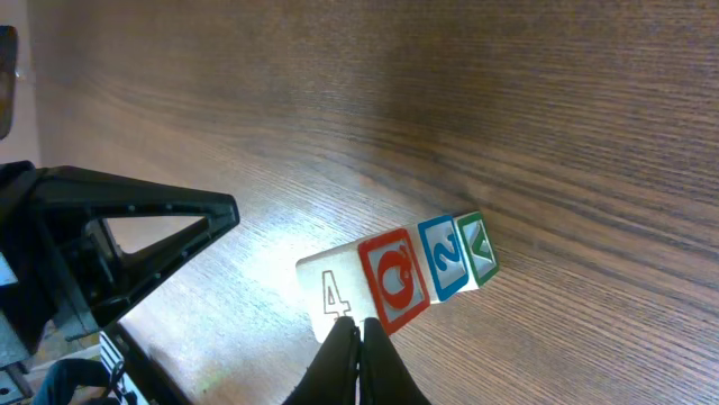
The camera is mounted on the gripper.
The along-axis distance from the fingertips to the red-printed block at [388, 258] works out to 2.6 centimetres.
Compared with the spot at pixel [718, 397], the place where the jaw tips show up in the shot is higher.
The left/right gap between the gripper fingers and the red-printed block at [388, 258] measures 1.0 centimetres right.
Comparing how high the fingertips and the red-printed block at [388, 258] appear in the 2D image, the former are lower.
